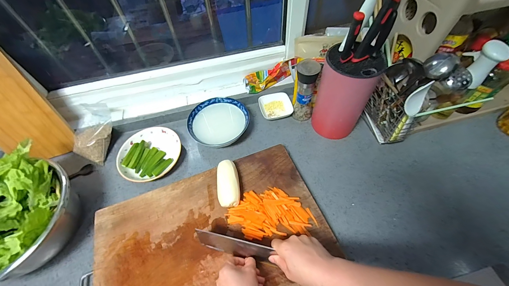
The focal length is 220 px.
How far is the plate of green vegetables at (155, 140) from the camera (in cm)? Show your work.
Edges: (117, 154), (180, 154)
Actual size ≈ 18.0 cm
Size in pixels = 180 - 117 = 63 px
Depth = focal length · actual size / size in pixels = 220 · 18.0 / 63 = 62.9 cm
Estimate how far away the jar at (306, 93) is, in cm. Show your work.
Edges: (310, 58), (297, 120)
Actual size ≈ 18.0 cm
Size in pixels = √((310 - 297)² + (120 - 58)²) = 63 px
Depth = focal length · actual size / size in pixels = 220 · 18.0 / 63 = 62.9 cm
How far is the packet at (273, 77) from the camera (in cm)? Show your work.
Edges: (243, 82), (297, 60)
Actual size ≈ 18.3 cm
Size in pixels = √((297 - 243)² + (82 - 60)²) = 58 px
Depth = focal length · actual size / size in pixels = 220 · 18.3 / 58 = 69.4 cm
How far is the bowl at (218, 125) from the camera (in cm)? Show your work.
Edges: (187, 122), (249, 122)
Actual size ≈ 19.0 cm
Size in pixels = 249 - 187 = 62 px
Depth = focal length · actual size / size in pixels = 220 · 19.0 / 62 = 67.4 cm
